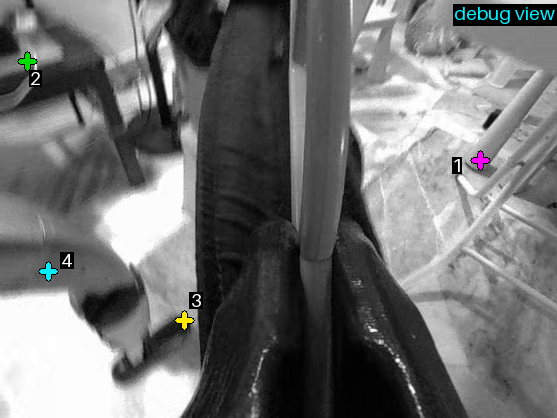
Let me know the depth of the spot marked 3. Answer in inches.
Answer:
about 33.7 inches
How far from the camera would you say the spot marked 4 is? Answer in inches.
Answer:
about 14.9 inches
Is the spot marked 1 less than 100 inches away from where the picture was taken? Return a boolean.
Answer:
true
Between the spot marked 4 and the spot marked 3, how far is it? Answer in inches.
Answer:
about 20.5 inches
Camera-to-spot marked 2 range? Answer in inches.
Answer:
about 31.4 inches
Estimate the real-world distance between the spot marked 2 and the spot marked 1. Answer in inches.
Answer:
about 53.7 inches
